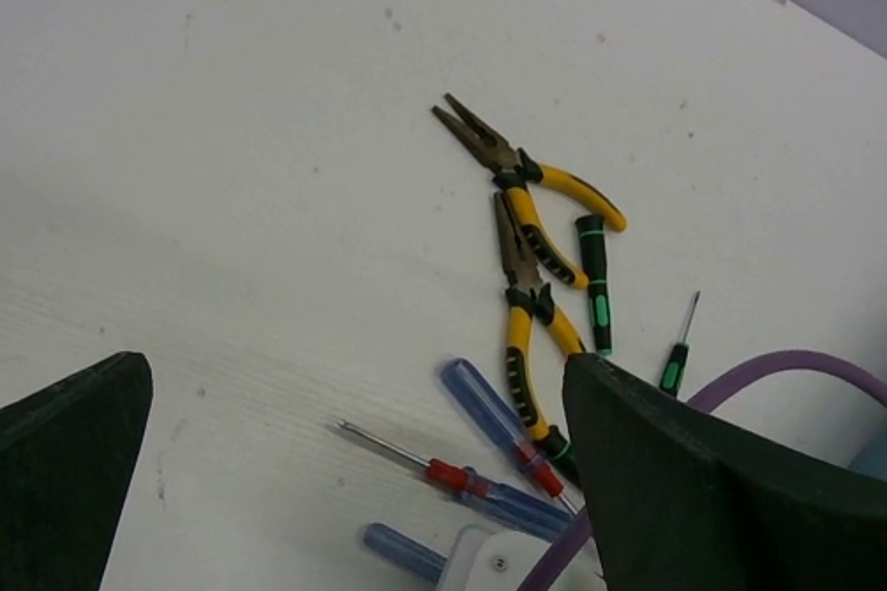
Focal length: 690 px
**Euclidean distance, fingertips → the black-green screwdriver near 678,360?
(A) 21.1 cm (B) 39.7 cm**
B

**What forward advance puts the fingertips level with the yellow pliers near 515,172?
(A) 47.4 cm (B) 16.6 cm (C) 28.1 cm**
C

**For alignment with the yellow pliers near 515,172, is a rightward move of the end effector required?
(A) No (B) Yes**
B

